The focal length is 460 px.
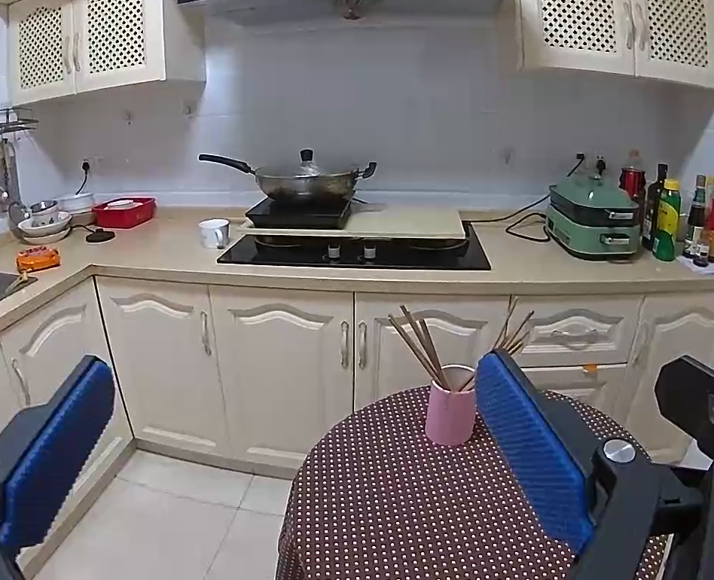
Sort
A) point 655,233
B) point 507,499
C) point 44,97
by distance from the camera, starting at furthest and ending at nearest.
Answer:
1. point 44,97
2. point 655,233
3. point 507,499

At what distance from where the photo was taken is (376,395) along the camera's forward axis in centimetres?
129.3

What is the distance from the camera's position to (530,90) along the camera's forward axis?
142.3 cm

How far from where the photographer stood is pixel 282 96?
5.042ft

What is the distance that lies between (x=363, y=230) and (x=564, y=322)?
1.971 ft

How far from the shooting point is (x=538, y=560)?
48.7 cm

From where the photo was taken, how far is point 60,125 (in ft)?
5.306

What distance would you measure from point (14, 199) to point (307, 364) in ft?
4.276

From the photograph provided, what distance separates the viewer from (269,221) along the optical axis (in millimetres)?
1272

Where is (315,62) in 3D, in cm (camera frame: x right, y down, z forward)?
(-13.2, -78.6, 147.7)

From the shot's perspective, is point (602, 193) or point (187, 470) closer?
point (602, 193)

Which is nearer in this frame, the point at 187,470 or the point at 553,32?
the point at 553,32

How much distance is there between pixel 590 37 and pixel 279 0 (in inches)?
36.03

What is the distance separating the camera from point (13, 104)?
4.358 feet

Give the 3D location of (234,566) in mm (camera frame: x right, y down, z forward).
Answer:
(-319, 820, 1147)

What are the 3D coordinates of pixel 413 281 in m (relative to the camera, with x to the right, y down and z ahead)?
(0.139, -0.020, 1.134)

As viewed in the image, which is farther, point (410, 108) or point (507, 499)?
point (410, 108)

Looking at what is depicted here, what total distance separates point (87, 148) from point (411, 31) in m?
1.418

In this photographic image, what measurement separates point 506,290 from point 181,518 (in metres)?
1.184

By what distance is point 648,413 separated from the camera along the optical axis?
4.037ft

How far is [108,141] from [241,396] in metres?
1.206

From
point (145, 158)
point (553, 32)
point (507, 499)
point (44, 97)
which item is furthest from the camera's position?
point (145, 158)

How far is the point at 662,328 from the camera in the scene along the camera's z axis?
3.664 feet
